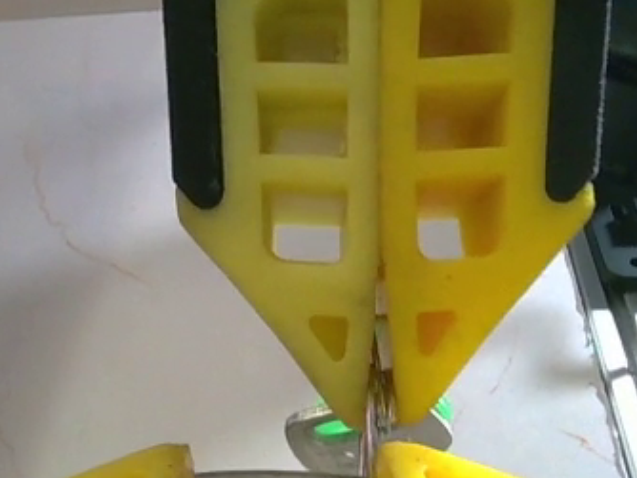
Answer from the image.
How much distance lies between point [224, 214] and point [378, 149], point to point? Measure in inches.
About 0.8 in.

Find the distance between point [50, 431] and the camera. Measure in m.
Estimated at 0.327 m.

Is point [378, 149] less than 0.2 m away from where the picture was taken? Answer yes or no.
Yes.

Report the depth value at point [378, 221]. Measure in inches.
Approximately 3.6 in.

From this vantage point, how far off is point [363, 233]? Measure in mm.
About 90 mm.

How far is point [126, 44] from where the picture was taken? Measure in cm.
It's about 58.5 cm away.

